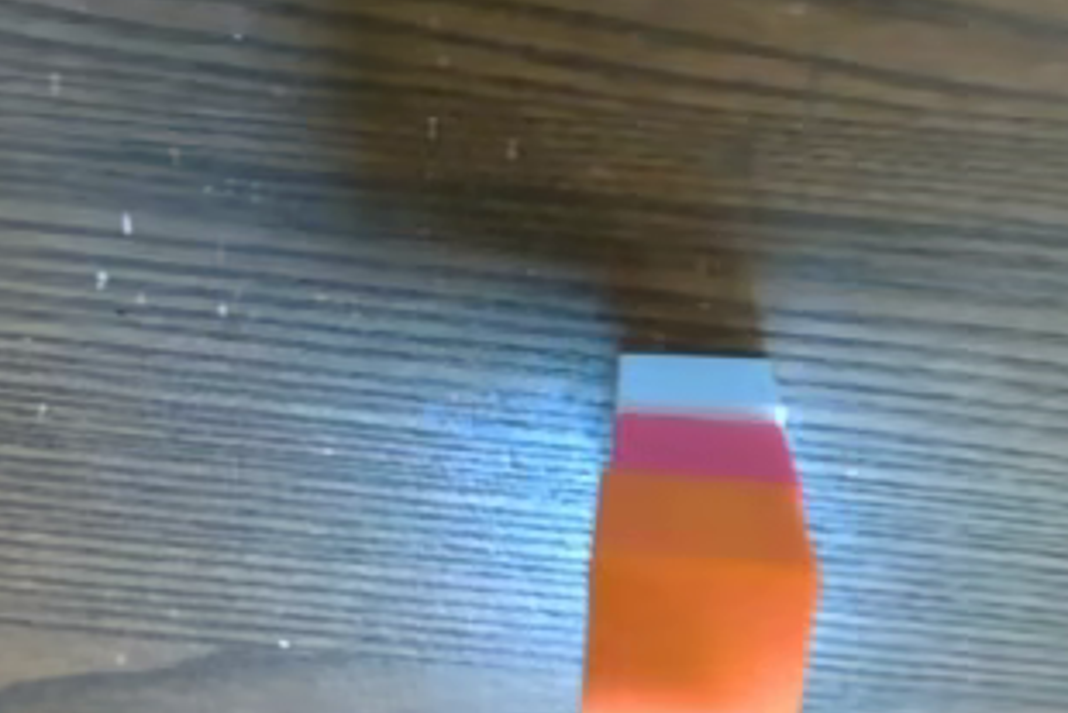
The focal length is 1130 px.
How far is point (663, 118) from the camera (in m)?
0.179
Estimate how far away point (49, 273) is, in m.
0.189
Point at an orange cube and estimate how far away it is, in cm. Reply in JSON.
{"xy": [701, 552], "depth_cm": 12.6}
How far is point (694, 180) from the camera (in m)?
0.183
